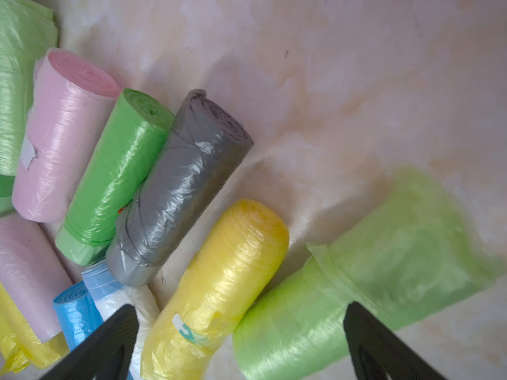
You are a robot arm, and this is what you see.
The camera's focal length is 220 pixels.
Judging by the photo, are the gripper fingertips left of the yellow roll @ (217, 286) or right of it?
right
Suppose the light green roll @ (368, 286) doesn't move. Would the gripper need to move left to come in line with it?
no
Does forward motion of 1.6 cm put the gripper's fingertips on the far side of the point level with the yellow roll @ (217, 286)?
no
